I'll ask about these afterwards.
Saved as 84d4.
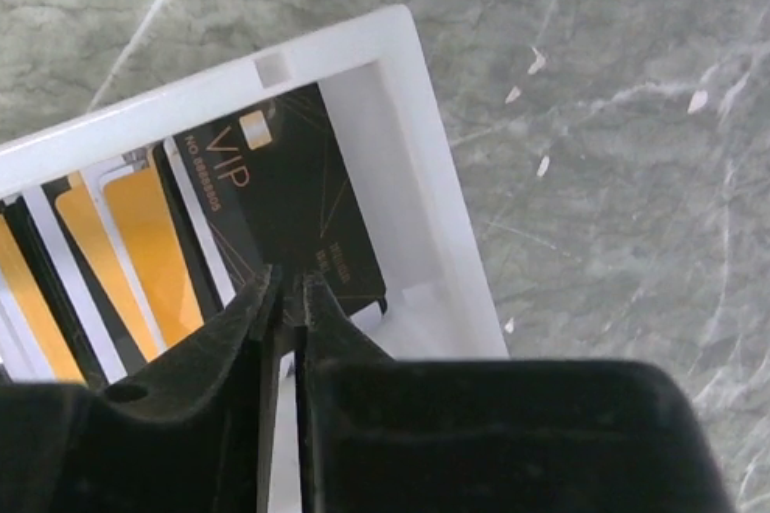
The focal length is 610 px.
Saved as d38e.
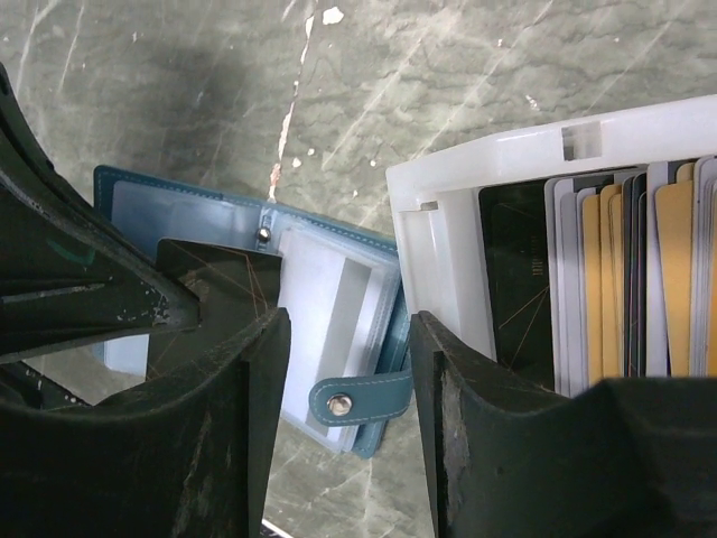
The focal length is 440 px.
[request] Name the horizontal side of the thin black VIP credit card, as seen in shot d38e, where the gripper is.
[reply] Left
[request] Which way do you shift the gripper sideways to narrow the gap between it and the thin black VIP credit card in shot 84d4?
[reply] Left
